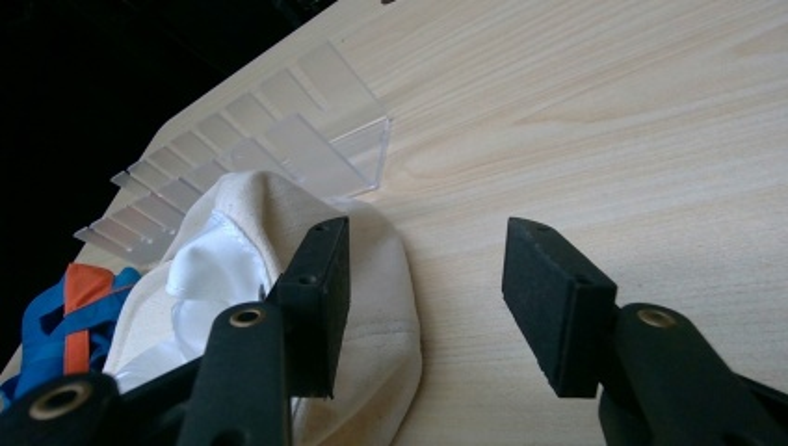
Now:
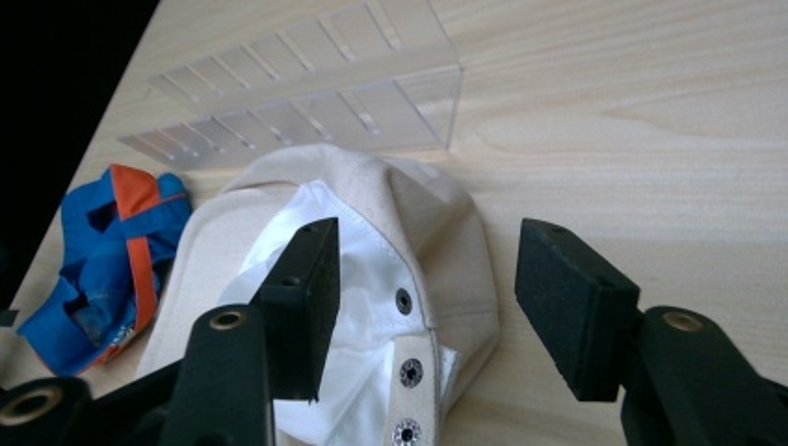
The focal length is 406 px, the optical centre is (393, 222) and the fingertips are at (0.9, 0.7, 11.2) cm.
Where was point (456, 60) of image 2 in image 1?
[384, 113]
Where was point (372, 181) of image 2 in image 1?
[242, 185]
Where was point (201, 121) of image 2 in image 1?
[143, 198]
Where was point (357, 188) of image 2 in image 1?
[233, 198]
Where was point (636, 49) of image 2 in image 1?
[539, 65]
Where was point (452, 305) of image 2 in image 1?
[356, 325]
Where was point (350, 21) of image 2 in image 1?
[278, 88]
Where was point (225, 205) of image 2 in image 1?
[161, 277]
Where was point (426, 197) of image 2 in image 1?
[311, 202]
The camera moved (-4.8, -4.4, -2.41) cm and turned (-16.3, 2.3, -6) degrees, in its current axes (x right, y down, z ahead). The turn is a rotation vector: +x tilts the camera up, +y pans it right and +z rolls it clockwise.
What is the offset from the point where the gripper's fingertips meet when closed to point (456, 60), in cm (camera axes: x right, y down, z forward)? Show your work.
In image 1: (384, 113)
Lens distortion: small
Corrected for the turn = (384, 113) rotated by (16.3, -2.3, 6) degrees = (385, -26)
Shift in y = -26 - 60 = -86 px
Pixels from centre = -26 - 222 = -248 px
Depth = (focal length * move down - pixels from centre * move ahead) / shift = (406 * (-4.4) - (-248) * (-2.41)) / (-86) = (-1786.4 - 597.68) / (-86) = -2384.08 / (-86) = 27.7 cm
Right of the camera = (x - centre x) * depth / focal length = (456 - 393) * 27.7 / 406 = 4.3 cm
Down from the camera = (y - centre y) * depth / focal length = (60 - 222) * 27.7 / 406 = -11.1 cm
From the fingertips = (right, down, depth) - fingertips = (4.3, -11.1, 27.7) - (0.9, 0.7, 11.2) = (3.4, -11.8, 16.5) cm
Would the fingertips close on that exact spot? no
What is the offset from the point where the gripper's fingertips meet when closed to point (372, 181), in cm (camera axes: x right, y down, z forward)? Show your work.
In image 1: (242, 185)
Lens distortion: small
Corrected for the turn = (242, 185) rotated by (16.3, -2.3, 6) degrees = (222, 42)
Shift in x = 222 - 372 = -150 px
Pixels from centre = 222 - 393 = -171 px
Depth = (focal length * move right - pixels from centre * move ahead) / shift = (406 * (-4.8) - (-171) * (-2.41)) / (-150) = (-1948.8 - 412.11) / (-150) = -2360.91 / (-150) = 15.7 cm
Right of the camera = (x - centre x) * depth / focal length = (372 - 393) * 15.7 / 406 = -0.8 cm
Down from the camera = (y - centre y) * depth / focal length = (181 - 222) * 15.7 / 406 = -1.6 cm
From the fingertips = (right, down, depth) - fingertips = (-0.8, -1.6, 15.7) - (0.9, 0.7, 11.2) = (-1.7, -2.3, 4.5) cm
Would the fingertips close on that exact spot? no
